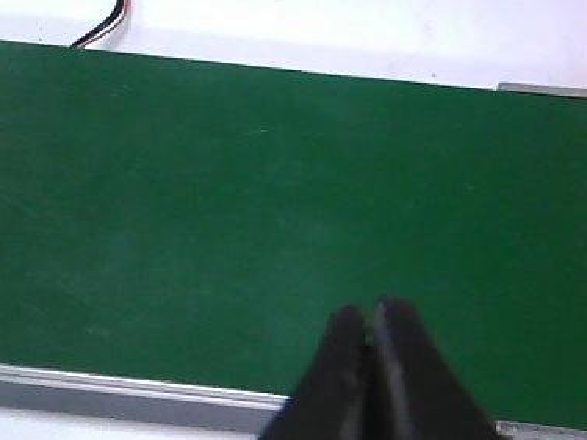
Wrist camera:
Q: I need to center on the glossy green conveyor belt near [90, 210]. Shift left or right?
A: Left
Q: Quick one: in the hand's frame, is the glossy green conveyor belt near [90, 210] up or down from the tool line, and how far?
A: Down 2.5 in
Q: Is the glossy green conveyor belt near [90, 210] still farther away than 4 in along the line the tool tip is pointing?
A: Yep
